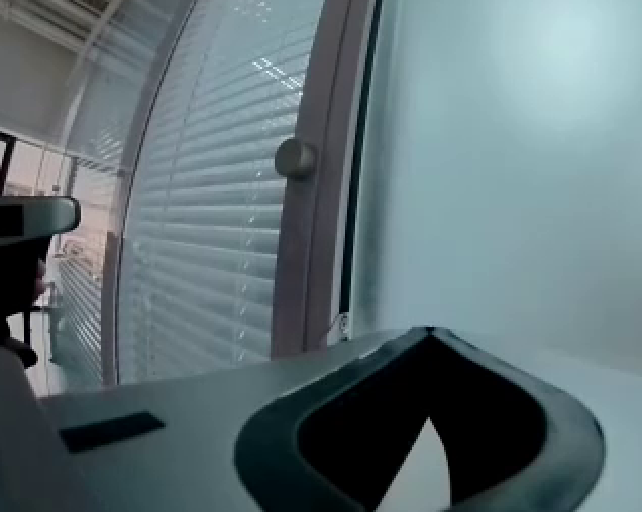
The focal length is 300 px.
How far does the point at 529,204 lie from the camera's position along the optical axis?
15.1 cm

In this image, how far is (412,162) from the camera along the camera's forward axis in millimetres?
201

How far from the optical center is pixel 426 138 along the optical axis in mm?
194

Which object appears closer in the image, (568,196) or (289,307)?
(568,196)

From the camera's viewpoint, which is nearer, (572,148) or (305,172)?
(572,148)

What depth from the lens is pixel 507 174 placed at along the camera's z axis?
0.521ft

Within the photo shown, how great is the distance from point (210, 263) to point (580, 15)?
0.397 m

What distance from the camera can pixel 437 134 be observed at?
189 mm

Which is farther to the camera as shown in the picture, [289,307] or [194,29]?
[194,29]

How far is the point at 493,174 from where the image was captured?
0.540 ft

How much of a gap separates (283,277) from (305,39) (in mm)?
224

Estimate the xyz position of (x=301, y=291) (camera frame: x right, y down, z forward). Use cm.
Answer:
(-1.4, 2.5, 23.3)

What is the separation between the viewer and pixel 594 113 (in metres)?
0.119

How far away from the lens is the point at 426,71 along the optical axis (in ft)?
0.634

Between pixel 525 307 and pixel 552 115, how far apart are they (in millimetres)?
124

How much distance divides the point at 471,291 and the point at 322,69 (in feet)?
0.690

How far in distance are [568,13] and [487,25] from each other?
6.4 cm

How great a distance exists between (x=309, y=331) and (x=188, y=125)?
327mm

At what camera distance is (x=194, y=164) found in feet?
1.229

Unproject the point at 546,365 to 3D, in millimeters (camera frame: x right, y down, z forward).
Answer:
(122, 73, 147)

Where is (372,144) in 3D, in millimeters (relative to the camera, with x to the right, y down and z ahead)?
(36, -84, 220)
